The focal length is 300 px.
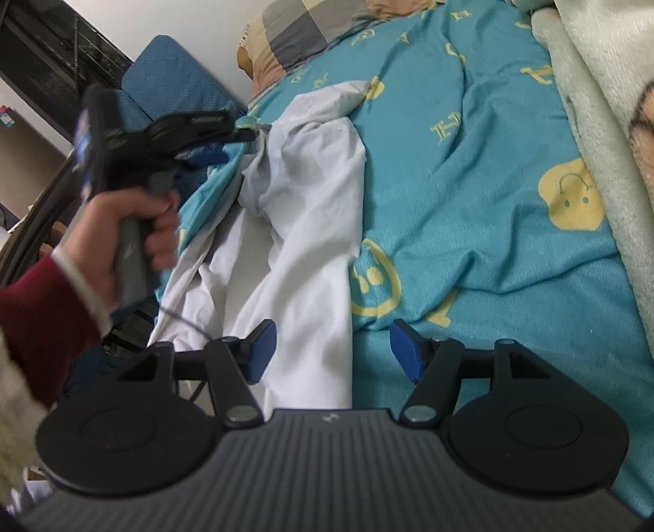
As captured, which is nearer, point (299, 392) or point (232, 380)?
point (232, 380)

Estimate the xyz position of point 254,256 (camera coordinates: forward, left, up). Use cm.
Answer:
(32.9, 8.5, -0.3)

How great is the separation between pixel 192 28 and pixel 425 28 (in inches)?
41.45

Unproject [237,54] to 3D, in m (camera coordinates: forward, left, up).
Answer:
(1.002, 0.384, 0.810)

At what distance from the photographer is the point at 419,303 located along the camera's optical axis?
0.607ft

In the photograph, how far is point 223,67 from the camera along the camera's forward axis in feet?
3.692

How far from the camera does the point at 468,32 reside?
384 mm

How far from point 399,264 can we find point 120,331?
1.355m

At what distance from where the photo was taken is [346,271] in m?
0.221

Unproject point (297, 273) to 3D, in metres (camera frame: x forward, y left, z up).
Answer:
(0.223, 0.026, -0.015)

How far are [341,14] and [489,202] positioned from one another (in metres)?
0.838

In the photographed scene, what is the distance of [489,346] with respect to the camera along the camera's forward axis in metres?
0.154

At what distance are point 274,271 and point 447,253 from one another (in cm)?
12.5

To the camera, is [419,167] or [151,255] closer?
[151,255]

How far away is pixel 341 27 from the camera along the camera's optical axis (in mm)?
713

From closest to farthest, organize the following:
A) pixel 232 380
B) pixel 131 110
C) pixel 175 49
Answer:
pixel 232 380, pixel 175 49, pixel 131 110

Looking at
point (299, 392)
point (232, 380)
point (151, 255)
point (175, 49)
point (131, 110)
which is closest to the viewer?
point (232, 380)

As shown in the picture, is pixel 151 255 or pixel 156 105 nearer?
pixel 151 255

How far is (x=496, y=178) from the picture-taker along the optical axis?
22.4 centimetres

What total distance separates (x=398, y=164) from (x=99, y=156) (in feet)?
0.907

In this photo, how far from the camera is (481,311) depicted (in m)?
0.171

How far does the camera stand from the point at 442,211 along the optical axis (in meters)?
0.227

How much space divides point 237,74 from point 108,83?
0.863m
